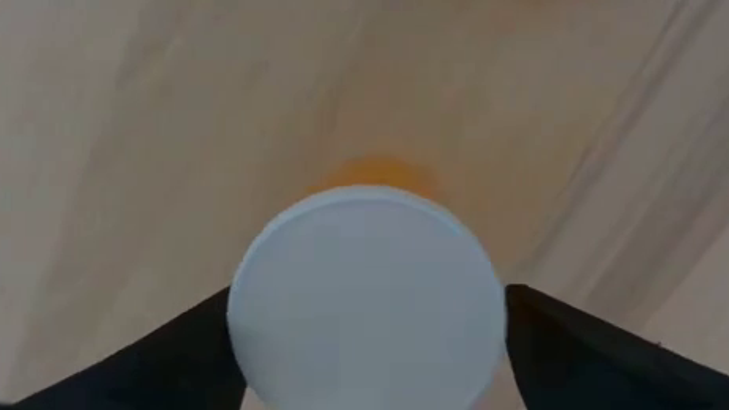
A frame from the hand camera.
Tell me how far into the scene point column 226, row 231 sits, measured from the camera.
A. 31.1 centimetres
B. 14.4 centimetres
B. 14.4 centimetres
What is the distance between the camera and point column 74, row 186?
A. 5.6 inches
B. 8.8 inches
A. 5.6 inches
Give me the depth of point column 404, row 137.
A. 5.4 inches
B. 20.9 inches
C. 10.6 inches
A. 5.4 inches
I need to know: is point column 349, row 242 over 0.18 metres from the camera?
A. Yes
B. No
B. No
